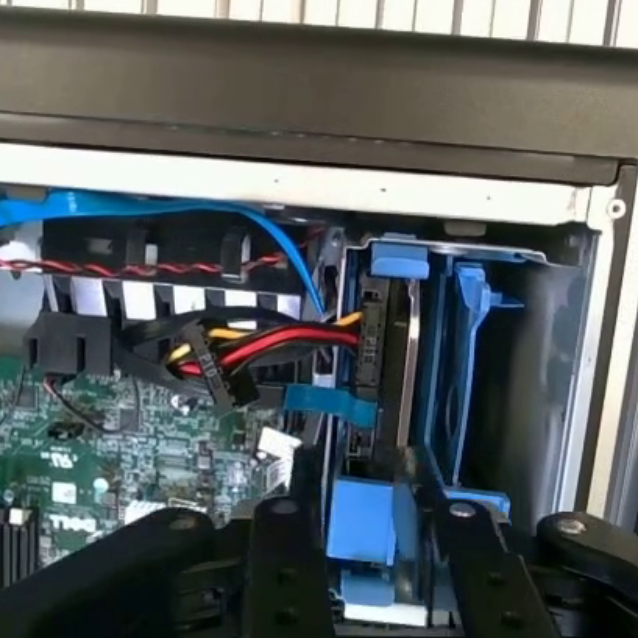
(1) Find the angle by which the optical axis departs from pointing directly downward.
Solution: 11 degrees
